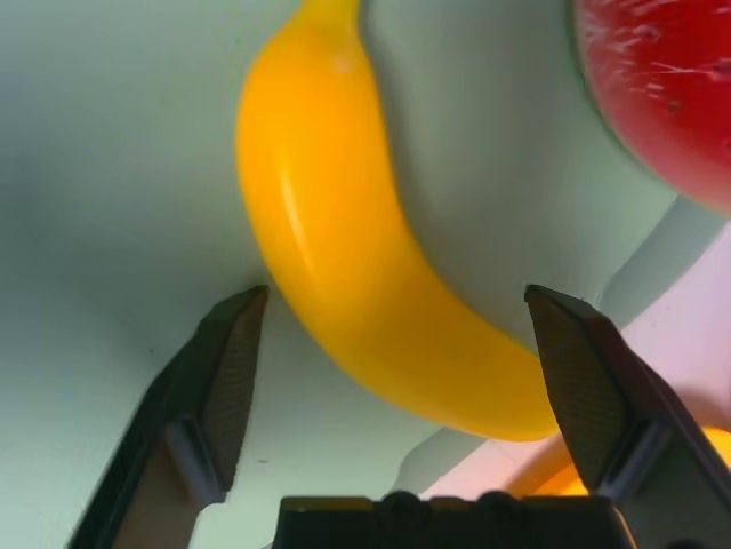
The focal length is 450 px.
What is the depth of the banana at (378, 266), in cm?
12.5
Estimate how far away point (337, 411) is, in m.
0.150
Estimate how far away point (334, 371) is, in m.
0.144
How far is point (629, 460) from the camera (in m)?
0.080
